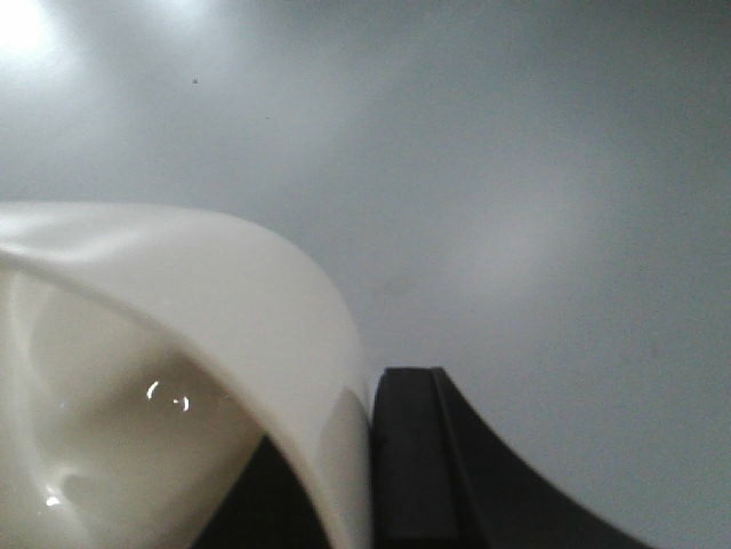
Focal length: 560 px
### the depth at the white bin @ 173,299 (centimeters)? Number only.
18.9

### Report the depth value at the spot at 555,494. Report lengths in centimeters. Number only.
8.1

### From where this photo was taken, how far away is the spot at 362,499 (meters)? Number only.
0.085

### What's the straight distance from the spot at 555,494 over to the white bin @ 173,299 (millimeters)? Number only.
143

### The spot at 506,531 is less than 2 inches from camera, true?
Nope

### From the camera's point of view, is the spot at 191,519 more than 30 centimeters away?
Nope

